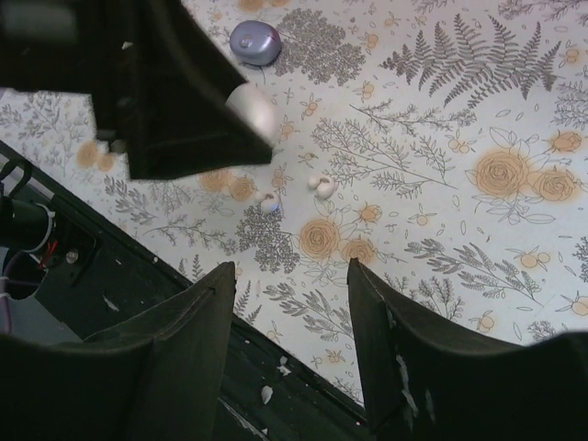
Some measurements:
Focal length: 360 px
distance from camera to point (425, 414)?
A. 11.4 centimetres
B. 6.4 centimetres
B. 6.4 centimetres
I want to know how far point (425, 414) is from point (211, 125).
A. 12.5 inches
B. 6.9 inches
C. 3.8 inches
B. 6.9 inches
